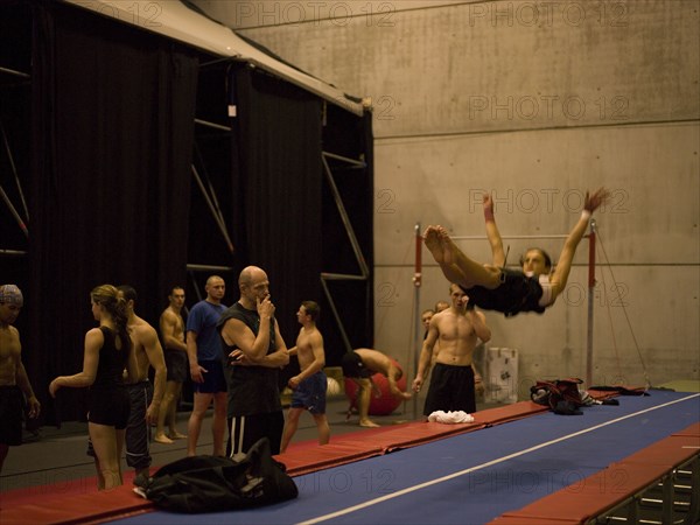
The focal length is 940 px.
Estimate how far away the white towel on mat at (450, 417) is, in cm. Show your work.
Edge pixels: (427, 417), (473, 418)
Physical size: about 36.6 cm
Size in pixels = sqrt((473 - 427)^2 + (418 - 417)^2) = 46 px
Depth = focal length * physical size / size in pixels = 940 * 36.6 / 46 = 747.9 cm
